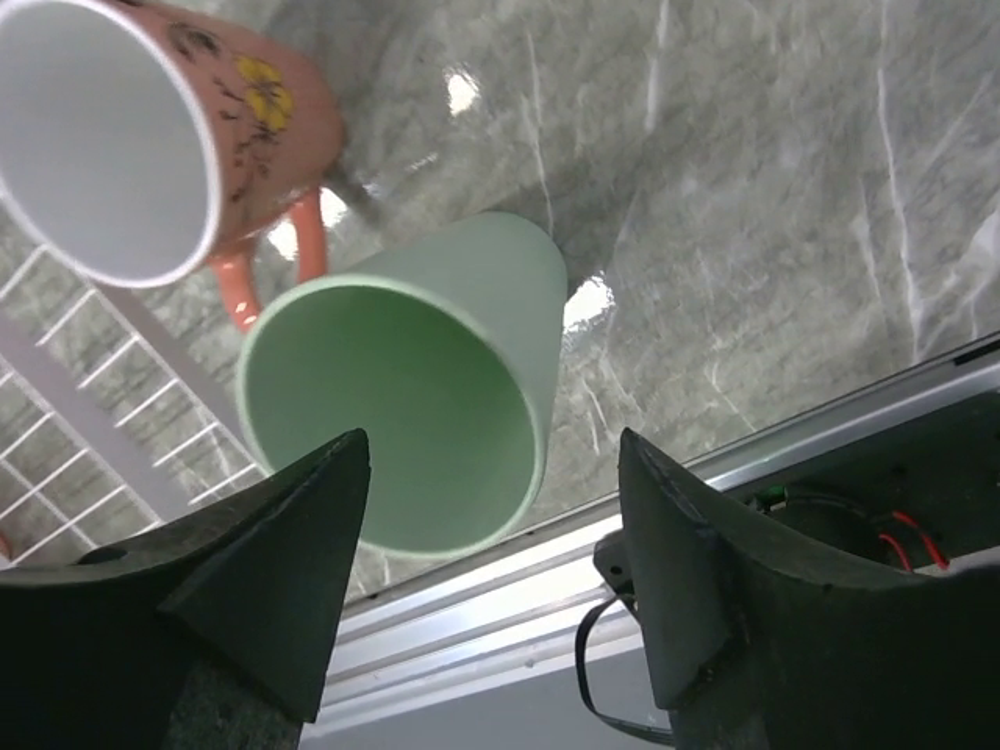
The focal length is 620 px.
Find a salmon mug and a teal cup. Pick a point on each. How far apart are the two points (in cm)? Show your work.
Salmon mug: pixel (164, 132), depth: about 23.4 cm
Teal cup: pixel (425, 347), depth: about 25.0 cm
Difference across the image: about 12.8 cm
Depth difference = 25.0 - 23.4 = 1.6 cm
Distance = sqrt(difference across the image^2 + depth difference^2) = sqrt(12.8^2 + 1.6^2) = 12.9 cm
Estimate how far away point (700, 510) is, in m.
0.09
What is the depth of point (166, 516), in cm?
23.3
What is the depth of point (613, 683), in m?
0.37
